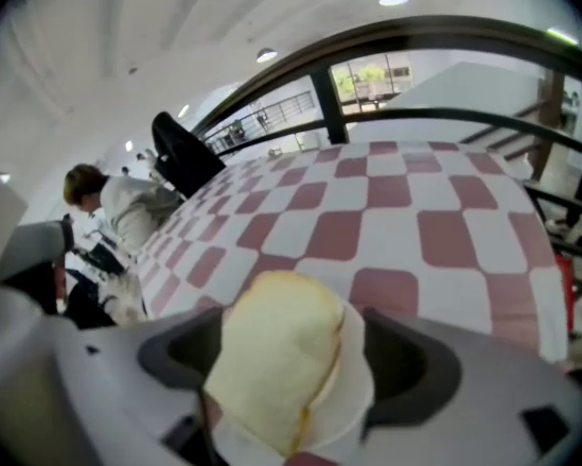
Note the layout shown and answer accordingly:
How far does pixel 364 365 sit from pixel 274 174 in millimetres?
425

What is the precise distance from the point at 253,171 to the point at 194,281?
39.4 cm

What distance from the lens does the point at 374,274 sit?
14.8 cm

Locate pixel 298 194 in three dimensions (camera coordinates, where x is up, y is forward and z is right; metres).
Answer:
(0.073, 0.299, 0.014)

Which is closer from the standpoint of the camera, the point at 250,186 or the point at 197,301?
the point at 197,301

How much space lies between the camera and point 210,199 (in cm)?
49.5

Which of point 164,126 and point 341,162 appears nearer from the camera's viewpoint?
point 341,162

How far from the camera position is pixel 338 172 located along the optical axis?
298 mm

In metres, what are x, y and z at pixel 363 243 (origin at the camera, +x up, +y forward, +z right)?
(-0.012, 0.177, 0.084)

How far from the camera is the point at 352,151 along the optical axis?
0.343 meters

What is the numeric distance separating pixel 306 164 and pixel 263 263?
0.283 metres

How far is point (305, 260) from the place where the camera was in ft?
0.631

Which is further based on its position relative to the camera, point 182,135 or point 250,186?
point 182,135

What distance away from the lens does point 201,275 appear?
247mm

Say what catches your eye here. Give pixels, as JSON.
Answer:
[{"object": "white plate", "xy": [356, 397]}]

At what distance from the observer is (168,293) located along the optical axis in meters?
0.248

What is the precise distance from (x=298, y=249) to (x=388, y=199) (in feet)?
0.482

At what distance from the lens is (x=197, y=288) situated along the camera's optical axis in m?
0.230
